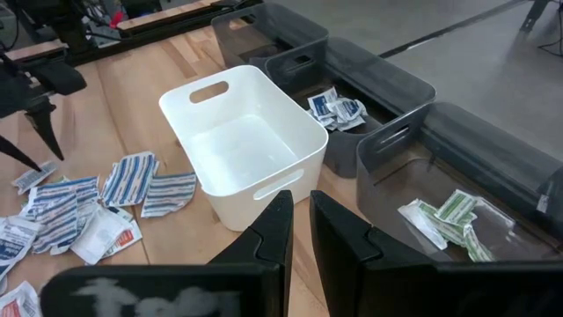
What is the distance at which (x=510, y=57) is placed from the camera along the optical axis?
2142mm

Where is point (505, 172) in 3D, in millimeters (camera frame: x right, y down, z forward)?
(233, 15, 291)

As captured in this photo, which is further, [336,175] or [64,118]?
[64,118]

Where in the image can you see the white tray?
(215, 92)

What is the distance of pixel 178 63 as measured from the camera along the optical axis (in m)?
0.58

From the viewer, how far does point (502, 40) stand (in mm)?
2313

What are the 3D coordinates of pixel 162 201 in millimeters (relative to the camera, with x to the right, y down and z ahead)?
(-142, 53, 344)

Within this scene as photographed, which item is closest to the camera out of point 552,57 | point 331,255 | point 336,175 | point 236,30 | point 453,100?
point 331,255

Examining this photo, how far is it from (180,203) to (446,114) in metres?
0.32

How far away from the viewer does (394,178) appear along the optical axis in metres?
0.34

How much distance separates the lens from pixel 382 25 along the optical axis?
8.656 feet

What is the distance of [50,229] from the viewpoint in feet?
1.05

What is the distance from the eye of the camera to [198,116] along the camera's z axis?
401 millimetres

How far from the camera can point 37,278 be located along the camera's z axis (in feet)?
0.95

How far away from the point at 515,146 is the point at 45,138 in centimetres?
54.6

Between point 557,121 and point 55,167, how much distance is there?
2.35m

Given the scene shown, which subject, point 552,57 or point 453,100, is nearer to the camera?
point 453,100

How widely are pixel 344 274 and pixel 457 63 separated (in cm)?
256.8
